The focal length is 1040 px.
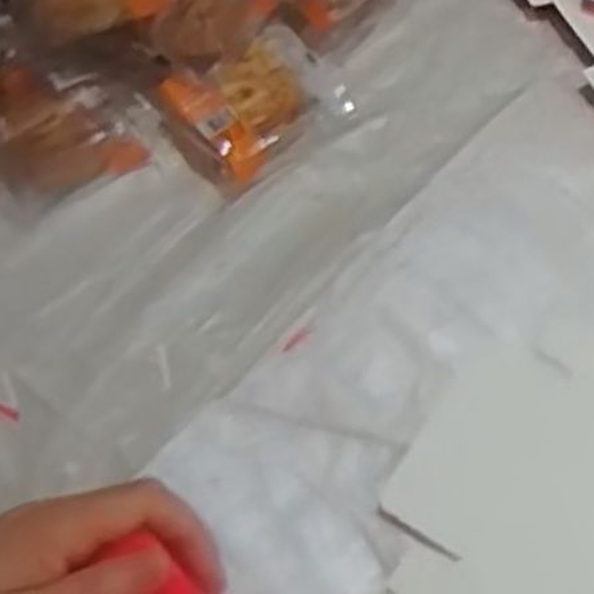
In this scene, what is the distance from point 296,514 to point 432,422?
9.1 centimetres

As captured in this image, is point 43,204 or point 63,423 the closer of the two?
point 63,423

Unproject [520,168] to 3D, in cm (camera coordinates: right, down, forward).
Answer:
(14.3, -8.2, 66.0)

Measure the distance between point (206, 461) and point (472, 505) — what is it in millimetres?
146

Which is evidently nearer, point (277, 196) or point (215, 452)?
point (215, 452)

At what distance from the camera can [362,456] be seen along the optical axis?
56.7cm

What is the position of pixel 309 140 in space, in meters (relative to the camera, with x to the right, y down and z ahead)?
(0.008, -0.101, 0.674)

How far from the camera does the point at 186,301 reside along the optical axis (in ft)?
2.032

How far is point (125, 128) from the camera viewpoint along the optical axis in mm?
668

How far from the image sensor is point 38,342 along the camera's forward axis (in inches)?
23.52

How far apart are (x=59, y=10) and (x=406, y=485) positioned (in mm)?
352

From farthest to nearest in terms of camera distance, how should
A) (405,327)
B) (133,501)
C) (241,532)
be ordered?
(405,327)
(241,532)
(133,501)

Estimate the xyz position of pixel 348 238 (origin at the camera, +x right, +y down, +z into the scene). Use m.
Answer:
(0.032, -0.036, 0.640)

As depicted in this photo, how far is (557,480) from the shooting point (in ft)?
1.804

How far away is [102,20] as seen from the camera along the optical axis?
656 millimetres

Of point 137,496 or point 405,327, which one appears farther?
point 405,327

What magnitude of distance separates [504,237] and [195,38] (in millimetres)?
235

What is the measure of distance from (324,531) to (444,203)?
224 millimetres

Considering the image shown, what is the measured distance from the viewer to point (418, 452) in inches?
22.22

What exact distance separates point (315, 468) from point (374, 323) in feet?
0.315

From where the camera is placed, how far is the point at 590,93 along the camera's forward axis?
26.95 inches

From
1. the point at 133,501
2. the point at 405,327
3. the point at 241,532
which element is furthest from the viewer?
the point at 405,327

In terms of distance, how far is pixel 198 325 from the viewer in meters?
0.611
